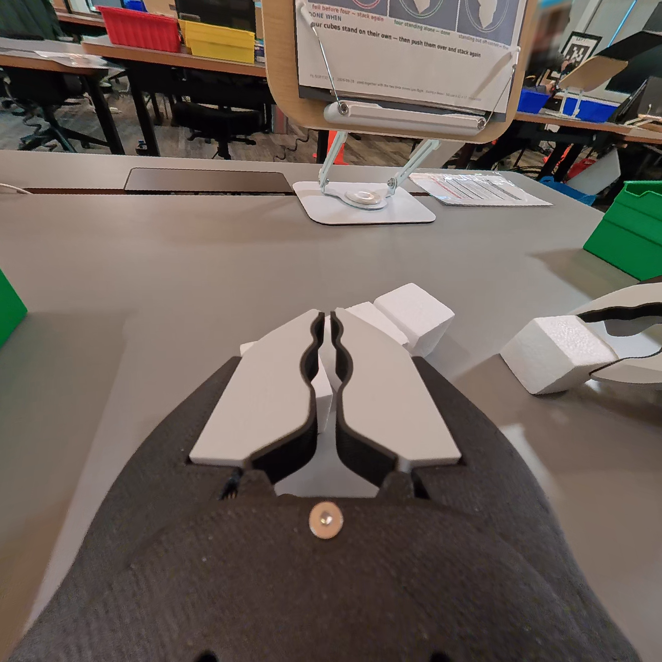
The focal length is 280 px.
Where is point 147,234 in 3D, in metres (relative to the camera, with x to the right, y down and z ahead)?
(-0.222, -0.116, 0.336)

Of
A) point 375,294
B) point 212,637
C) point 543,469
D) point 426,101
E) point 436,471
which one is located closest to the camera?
point 212,637

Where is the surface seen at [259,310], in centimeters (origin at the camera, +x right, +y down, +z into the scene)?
(-7.0, -2.0, 27.0)

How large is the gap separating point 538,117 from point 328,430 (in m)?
2.581

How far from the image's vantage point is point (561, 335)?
0.731 feet

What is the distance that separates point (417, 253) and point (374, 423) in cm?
36.2

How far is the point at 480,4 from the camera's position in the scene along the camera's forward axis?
1.041ft

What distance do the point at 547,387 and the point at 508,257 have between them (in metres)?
0.263

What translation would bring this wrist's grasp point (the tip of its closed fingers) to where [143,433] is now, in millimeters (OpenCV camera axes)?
(-118, 75, 34)

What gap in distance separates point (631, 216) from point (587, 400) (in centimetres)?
35.1

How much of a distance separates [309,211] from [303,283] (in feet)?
0.593

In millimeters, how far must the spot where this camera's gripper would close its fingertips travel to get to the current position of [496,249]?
402

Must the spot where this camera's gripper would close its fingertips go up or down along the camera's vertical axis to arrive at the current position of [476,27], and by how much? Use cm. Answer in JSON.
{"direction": "up", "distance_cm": 34.5}

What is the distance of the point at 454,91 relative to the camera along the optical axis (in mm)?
341

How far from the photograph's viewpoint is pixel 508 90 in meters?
0.363

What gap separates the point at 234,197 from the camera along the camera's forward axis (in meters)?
0.443

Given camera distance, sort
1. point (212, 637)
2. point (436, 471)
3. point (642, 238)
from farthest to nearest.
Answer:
point (642, 238)
point (436, 471)
point (212, 637)

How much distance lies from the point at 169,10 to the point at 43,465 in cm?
446.7

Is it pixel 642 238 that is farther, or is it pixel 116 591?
pixel 642 238

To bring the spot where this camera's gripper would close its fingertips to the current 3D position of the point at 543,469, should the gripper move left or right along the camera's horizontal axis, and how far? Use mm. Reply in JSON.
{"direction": "right", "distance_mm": 151}

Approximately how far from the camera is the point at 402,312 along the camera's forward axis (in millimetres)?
218

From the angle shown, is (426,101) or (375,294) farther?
(426,101)

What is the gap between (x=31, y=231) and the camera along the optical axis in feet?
1.017

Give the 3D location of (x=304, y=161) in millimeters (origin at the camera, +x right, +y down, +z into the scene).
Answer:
(-276, -1779, 2909)

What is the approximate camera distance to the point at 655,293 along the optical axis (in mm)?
221

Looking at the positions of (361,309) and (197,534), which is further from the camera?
(361,309)

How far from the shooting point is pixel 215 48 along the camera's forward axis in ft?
4.117
